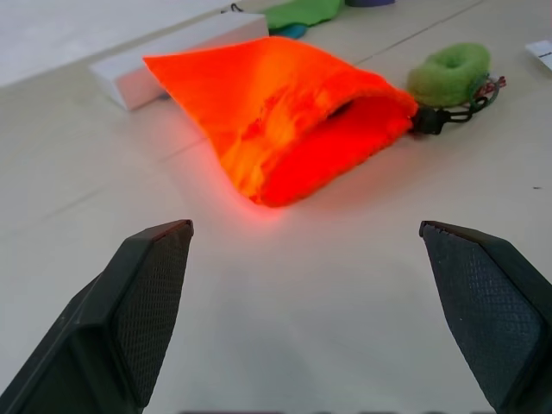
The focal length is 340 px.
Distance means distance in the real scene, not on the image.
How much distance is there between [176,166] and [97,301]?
0.209 m

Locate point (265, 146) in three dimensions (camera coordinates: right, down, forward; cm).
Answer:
(-0.5, -3.4, 18.6)

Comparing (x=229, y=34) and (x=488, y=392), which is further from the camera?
(x=229, y=34)

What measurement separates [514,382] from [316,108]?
0.146 meters

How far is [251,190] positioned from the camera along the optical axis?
0.588ft

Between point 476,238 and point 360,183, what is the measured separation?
12.8 centimetres

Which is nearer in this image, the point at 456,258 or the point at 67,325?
the point at 67,325

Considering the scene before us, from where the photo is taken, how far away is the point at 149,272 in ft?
0.231

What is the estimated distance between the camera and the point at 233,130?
0.219 meters

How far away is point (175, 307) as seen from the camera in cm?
8.8

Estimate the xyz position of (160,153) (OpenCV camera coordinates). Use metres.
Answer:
(-0.092, -0.044, 0.276)

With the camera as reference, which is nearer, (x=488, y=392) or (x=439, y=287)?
(x=488, y=392)

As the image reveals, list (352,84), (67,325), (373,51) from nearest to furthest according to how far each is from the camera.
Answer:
(67,325), (352,84), (373,51)

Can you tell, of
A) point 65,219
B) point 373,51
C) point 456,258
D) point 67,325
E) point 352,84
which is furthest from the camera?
point 373,51

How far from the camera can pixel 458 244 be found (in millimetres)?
83

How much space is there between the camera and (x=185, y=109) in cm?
24.2

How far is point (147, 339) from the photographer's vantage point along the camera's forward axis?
0.069 m

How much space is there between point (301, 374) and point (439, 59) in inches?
9.68

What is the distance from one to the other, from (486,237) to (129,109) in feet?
1.146

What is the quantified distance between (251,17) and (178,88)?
7.15 inches

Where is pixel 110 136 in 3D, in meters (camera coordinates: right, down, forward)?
(-0.153, -0.067, 0.317)

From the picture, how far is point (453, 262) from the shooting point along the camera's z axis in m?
0.085

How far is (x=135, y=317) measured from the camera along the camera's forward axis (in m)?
0.064
